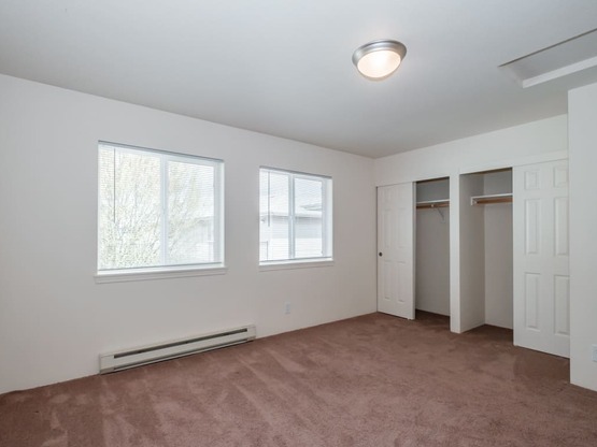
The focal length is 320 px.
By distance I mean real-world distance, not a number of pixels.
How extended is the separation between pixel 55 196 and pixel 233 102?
1.74 metres

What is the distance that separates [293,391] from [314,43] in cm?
258

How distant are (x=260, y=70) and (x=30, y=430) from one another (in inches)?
114

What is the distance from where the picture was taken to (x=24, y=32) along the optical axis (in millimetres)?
2001

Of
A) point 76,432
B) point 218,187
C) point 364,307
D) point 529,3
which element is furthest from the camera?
point 364,307

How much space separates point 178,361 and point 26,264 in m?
1.55

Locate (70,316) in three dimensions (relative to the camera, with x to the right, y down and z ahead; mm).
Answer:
(-1953, 796, 2750)

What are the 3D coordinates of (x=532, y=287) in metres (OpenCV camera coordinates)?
(2.63, 0.72, 3.63)

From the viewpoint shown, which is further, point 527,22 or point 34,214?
point 34,214

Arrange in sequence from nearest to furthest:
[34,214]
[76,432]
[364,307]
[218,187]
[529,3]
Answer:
[529,3] → [76,432] → [34,214] → [218,187] → [364,307]

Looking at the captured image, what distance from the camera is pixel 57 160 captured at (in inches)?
107

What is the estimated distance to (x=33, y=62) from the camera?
2.35 metres

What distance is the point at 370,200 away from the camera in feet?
17.1

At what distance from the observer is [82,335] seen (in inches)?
110

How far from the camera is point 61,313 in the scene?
2717 mm

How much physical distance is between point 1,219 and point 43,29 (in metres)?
1.48

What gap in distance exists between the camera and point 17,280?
2.55 meters

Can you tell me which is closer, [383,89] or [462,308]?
[383,89]

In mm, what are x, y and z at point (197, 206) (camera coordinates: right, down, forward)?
(-1116, -185, 3551)

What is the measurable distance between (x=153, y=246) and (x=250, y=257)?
108 centimetres

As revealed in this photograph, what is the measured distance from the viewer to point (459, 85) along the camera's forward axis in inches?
105

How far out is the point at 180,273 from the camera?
331 cm

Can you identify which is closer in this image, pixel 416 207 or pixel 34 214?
pixel 34 214
